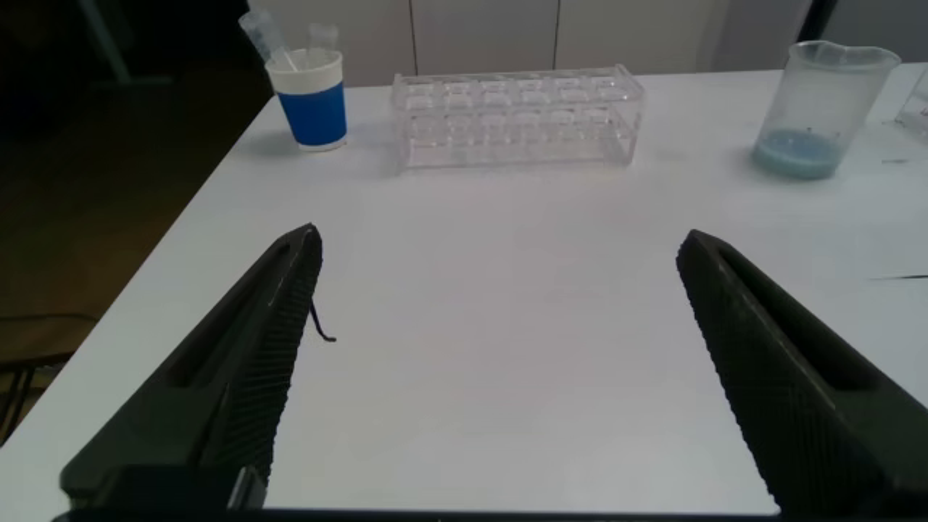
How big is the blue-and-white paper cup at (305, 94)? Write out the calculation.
Physical span ~ 10.6 cm
Edge pixels: (302, 49), (309, 149)
Span in pixels = sqrt((309 - 302)**2 + (149 - 49)**2) = 100 px
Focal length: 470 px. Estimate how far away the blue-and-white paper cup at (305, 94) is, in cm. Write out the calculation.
Depth = focal length * physical span / span in pixels = 470 * 10.6 / 100 = 49.8 cm
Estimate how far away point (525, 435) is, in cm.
26.1
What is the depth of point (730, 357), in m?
0.09
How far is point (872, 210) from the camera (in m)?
0.40
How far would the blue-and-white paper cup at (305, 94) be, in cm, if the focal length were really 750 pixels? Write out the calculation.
Depth = focal length * physical span / span in pixels = 750 * 10.6 / 100 = 79.5 cm
